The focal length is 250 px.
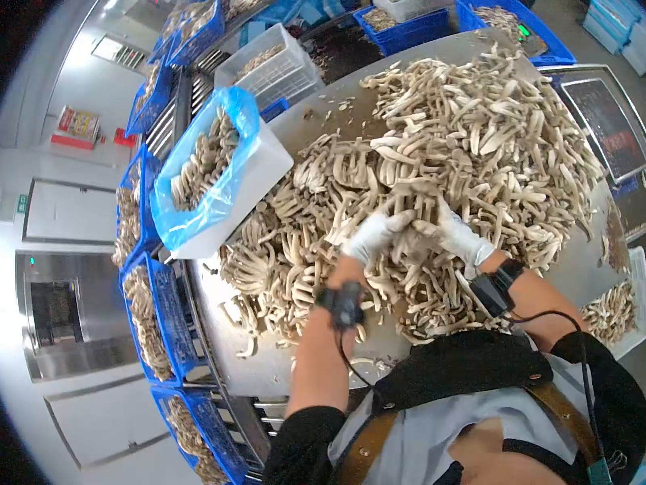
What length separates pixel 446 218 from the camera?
39.0 cm

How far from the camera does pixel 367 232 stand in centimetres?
41.9

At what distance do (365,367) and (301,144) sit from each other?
0.67m

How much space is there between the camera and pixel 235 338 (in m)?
0.79

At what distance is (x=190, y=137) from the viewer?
0.62 meters

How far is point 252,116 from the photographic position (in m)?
0.48

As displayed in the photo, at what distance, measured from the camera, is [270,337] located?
2.420 feet

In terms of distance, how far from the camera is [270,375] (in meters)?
0.76

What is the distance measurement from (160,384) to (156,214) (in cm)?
79.0

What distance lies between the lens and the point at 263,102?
59.75 inches

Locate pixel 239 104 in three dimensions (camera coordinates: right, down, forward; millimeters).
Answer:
(-209, -328, 507)

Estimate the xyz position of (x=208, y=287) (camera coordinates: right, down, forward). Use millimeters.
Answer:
(-448, 166, 877)

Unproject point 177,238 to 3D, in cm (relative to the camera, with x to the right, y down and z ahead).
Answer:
(-38.1, -1.2, 56.6)

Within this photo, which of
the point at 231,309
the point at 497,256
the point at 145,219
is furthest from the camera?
the point at 145,219

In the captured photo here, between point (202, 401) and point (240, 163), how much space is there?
3.151 feet

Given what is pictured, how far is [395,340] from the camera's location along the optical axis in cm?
56.4

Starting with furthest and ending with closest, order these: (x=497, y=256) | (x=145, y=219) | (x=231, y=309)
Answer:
(x=145, y=219) > (x=231, y=309) > (x=497, y=256)

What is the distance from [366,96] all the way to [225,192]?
482 millimetres

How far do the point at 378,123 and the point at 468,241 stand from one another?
1.386 ft

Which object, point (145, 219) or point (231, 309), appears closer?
point (231, 309)

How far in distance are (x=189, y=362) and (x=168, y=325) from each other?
181mm
